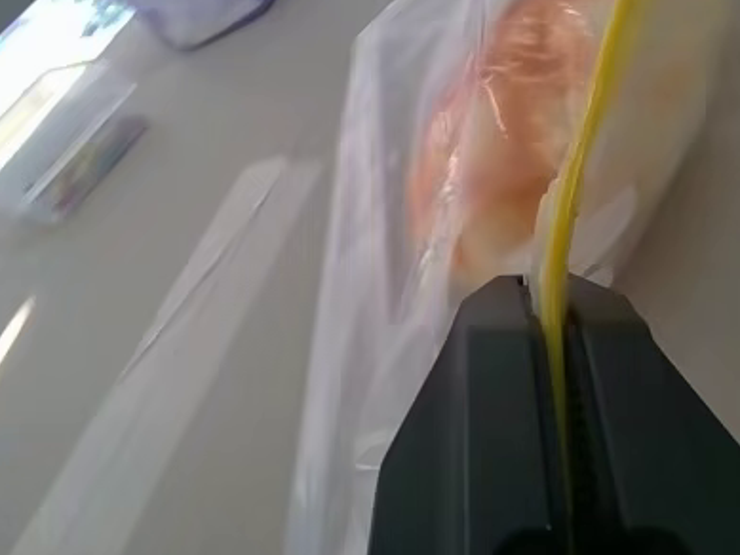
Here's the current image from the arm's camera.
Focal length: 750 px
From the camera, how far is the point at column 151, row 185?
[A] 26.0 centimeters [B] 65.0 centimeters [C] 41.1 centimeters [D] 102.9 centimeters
[C] 41.1 centimeters
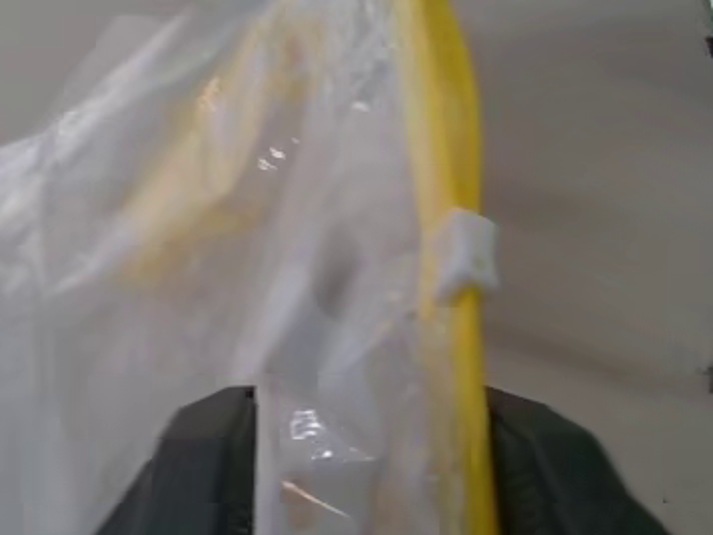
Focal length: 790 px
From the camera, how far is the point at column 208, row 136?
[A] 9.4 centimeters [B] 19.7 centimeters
[B] 19.7 centimeters
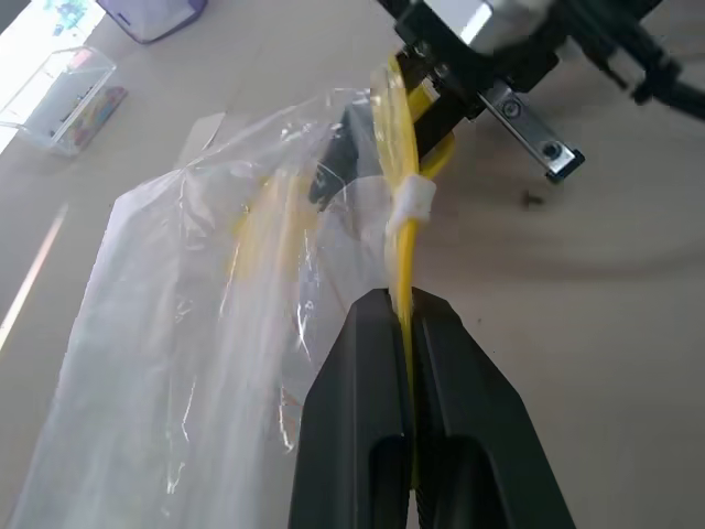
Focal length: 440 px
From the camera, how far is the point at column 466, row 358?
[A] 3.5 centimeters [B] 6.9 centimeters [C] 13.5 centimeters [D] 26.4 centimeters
[B] 6.9 centimeters
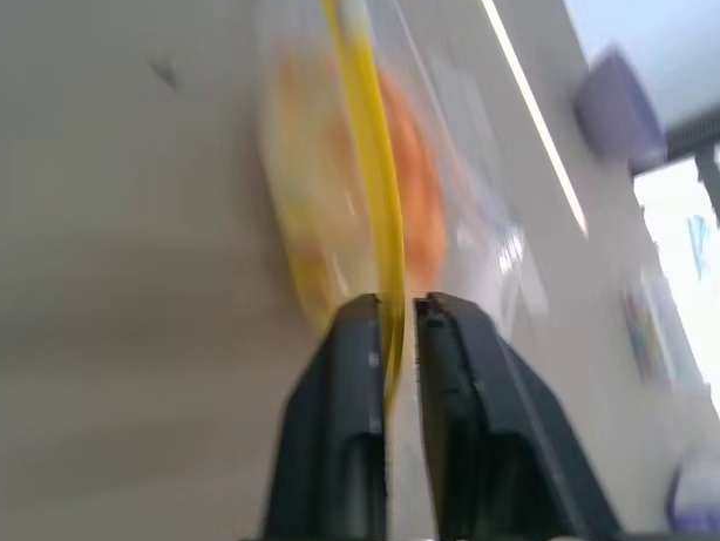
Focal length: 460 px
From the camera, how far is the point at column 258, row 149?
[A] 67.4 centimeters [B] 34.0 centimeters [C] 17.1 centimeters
[C] 17.1 centimeters
